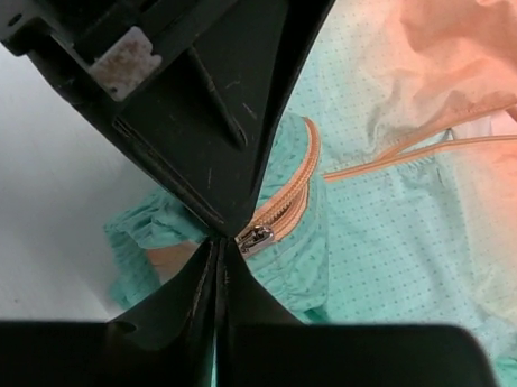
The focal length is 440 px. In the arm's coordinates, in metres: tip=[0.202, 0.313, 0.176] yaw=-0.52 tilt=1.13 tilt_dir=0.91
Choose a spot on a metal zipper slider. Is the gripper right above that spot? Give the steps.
Metal zipper slider: pixel (258, 237)
Spot straight below the gripper: (163, 272)
Error right in the picture ≈ 0.015 m
Error up in the picture ≈ 0.005 m
Picture right, in the arm's axes = (cos(yaw), sin(yaw)) = (cos(-0.52), sin(-0.52)) = (0.868, -0.497)
Picture up, in the arm's axes = (-sin(yaw), cos(yaw)) = (0.497, 0.868)
Move = error right × picture right + error up × picture up = 0.015 × (0.868, -0.497) + 0.005 × (0.497, 0.868) = (0.016, -0.003) m
New position = tip + move = (0.202, 0.313) + (0.016, -0.003) = (0.218, 0.310) m
Length of the move = √(0.016² + (-0.003)²) = 0.016 m
Lined up (within 0.02 m)? 0.016 < 0.02, so yes
